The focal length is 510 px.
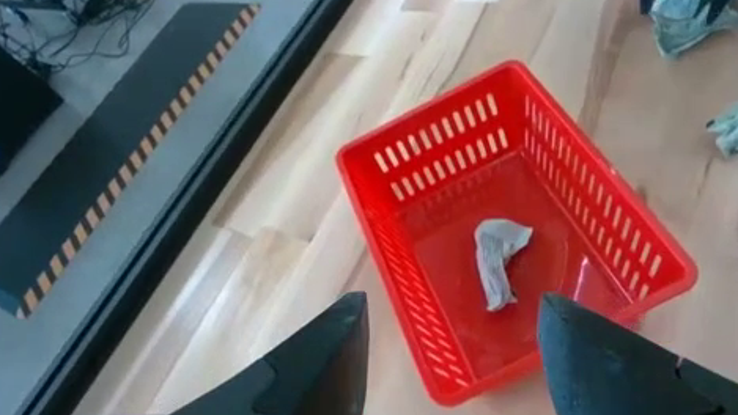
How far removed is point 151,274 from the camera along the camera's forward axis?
1.165 ft

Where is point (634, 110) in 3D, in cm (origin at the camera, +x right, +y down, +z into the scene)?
(15.7, -5.7, 29.1)

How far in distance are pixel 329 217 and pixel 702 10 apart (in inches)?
10.55

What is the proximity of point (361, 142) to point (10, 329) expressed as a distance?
1910mm

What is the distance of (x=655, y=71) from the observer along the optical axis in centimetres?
30.1

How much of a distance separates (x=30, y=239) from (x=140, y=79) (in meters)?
0.786

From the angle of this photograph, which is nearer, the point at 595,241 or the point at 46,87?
the point at 595,241

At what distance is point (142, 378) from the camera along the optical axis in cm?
32.0

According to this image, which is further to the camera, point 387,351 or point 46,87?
point 46,87

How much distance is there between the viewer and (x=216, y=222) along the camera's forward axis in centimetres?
37.1

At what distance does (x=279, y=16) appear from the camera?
2.178 m

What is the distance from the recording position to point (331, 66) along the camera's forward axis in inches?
16.51

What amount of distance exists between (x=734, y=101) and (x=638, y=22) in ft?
0.289

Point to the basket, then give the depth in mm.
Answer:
[436, 363], 211 mm

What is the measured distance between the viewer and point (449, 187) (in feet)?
1.006

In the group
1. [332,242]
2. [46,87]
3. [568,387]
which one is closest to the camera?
[568,387]

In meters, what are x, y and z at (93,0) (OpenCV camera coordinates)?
(-1.446, -1.090, 2.834)

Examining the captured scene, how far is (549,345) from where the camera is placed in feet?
0.310
